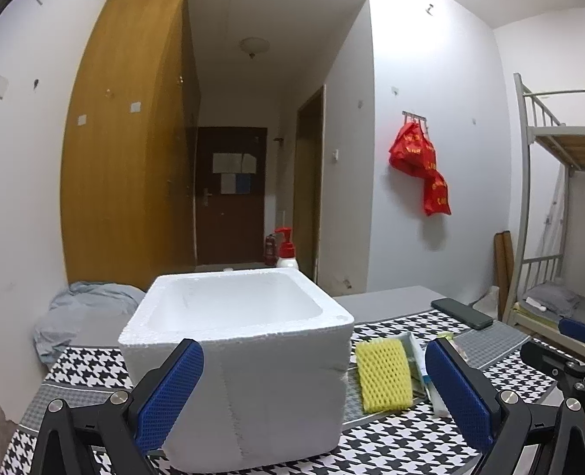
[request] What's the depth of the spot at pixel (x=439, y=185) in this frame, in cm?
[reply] Roughly 148.4 centimeters from the viewpoint.
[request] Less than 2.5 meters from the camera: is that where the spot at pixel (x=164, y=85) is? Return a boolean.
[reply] True
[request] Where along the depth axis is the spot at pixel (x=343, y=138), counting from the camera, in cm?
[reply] I'd say 183.9 centimeters.
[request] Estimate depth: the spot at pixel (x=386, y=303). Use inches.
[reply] Around 24.7 inches.
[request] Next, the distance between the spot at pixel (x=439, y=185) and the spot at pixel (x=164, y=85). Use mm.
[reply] About 1859 millimeters apart.
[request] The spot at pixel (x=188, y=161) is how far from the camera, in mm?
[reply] Estimated at 2958 millimeters.
